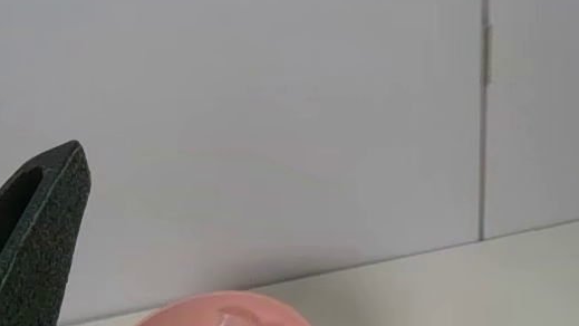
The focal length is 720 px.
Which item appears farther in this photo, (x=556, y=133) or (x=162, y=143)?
(x=556, y=133)

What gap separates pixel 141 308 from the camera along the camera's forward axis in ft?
1.904

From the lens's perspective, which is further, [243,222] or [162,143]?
[243,222]

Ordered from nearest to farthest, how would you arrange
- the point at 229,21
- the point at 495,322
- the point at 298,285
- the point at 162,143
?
the point at 229,21 < the point at 162,143 < the point at 495,322 < the point at 298,285

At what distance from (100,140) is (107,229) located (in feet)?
0.262

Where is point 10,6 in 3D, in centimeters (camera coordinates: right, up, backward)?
(-15.6, 8.8, -41.1)

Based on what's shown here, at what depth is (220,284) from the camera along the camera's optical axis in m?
0.576

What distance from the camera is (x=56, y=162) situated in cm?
11.3

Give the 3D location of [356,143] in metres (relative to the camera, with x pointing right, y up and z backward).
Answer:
(0.047, 0.013, -0.502)

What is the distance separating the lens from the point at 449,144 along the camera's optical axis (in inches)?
20.18

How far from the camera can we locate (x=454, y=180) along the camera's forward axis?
53.6 centimetres

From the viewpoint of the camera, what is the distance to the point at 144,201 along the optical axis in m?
0.511

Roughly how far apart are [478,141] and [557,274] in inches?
4.93

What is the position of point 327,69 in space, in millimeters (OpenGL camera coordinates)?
(25, 59, -462)

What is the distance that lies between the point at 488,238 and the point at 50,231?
0.517 meters

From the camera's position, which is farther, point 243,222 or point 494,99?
point 243,222

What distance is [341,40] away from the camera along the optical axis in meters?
0.450

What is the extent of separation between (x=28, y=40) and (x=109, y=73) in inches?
1.94

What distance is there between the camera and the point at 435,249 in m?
0.579

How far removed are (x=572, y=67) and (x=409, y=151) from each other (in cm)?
12.4

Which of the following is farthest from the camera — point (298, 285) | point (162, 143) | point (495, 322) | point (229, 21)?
point (298, 285)

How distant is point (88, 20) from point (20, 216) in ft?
1.124

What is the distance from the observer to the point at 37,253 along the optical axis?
99mm
